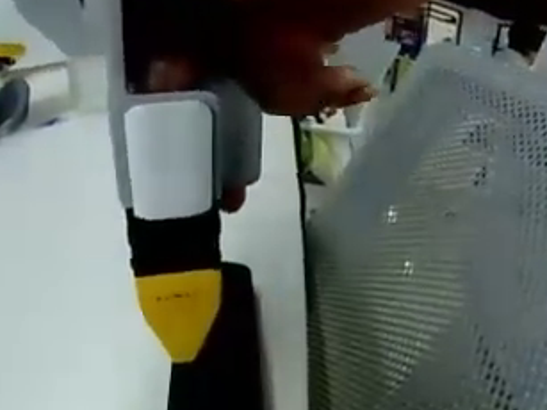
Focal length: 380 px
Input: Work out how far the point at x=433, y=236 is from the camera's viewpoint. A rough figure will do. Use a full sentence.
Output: The distance between the lens and the point at x=433, y=236 is 151 millimeters.
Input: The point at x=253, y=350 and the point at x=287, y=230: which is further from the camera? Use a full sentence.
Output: Of the point at x=253, y=350 and the point at x=287, y=230, the one farther from the camera is the point at x=287, y=230.
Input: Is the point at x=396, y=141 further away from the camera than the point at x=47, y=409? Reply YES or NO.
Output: YES
